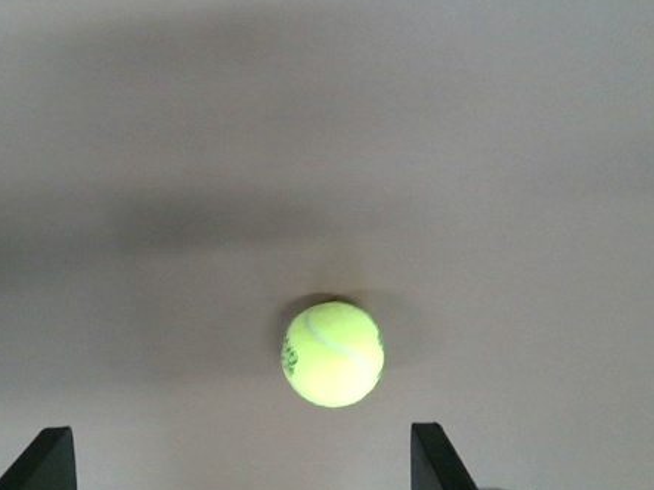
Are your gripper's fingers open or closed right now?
The gripper's fingers are open, with a wide gap between them.

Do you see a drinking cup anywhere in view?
No, there is no drinking cup in view.

Could you tell me the width of the ball located at <332, 352>, in cm?
6.6 cm

Guess how far the ball located at <332, 352> is from the lens. Answer in cm.
35.0 cm

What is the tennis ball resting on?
A plain grey surface

